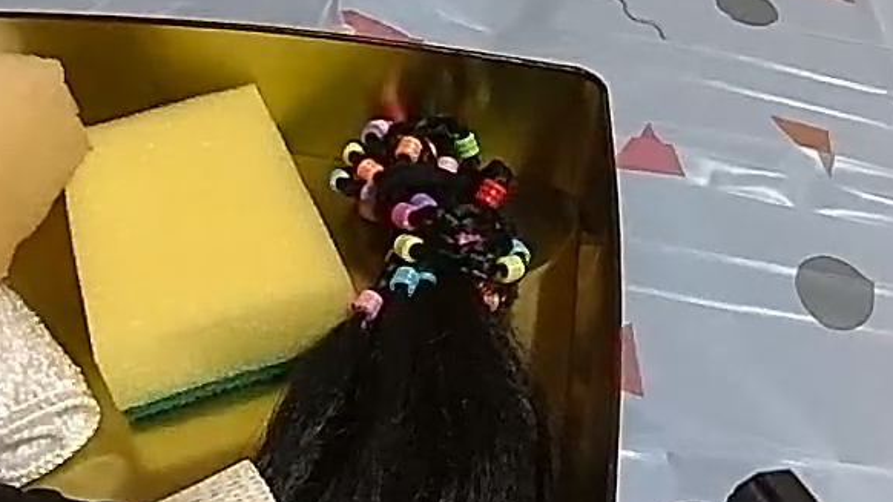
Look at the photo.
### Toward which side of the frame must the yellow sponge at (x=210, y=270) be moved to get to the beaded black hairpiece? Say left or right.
right

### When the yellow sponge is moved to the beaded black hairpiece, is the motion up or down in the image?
down

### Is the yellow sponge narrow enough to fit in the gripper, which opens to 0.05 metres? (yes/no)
no

